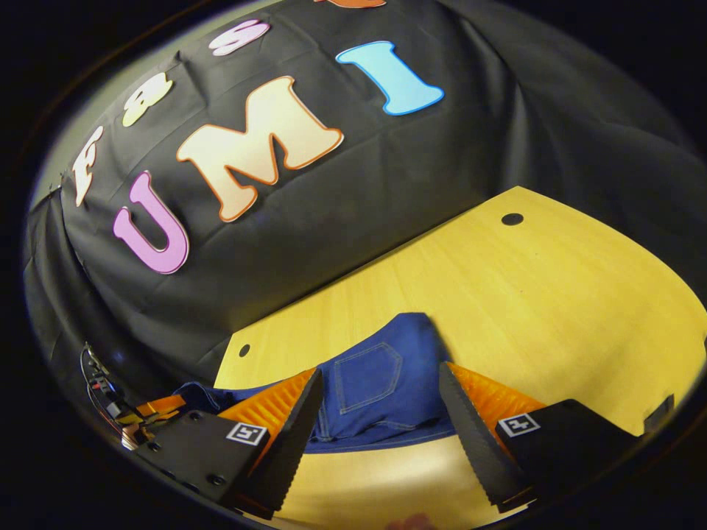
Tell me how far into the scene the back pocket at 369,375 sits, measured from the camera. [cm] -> roughly 32.3 centimetres
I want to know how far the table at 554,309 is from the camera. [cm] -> roughly 26.0 centimetres
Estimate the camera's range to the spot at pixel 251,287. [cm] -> roughly 68.5 centimetres
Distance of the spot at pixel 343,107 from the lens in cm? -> roughly 44.7 centimetres
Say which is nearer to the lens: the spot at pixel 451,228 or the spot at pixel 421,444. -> the spot at pixel 421,444
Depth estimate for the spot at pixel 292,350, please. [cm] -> roughly 56.3 centimetres
